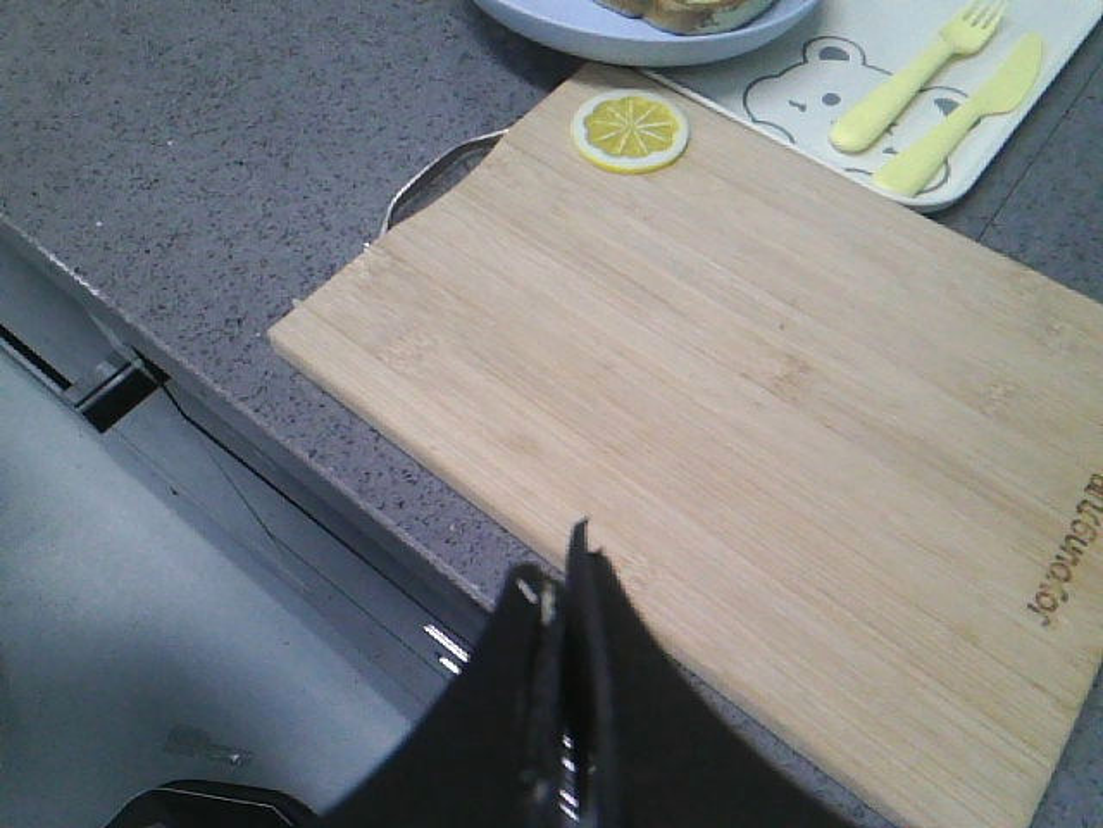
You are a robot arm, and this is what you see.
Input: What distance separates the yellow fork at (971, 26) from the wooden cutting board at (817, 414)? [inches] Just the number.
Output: 11.5
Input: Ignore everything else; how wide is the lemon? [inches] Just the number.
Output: 2.3
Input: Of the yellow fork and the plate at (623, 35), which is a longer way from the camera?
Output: yellow fork
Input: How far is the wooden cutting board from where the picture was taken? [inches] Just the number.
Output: 13.5
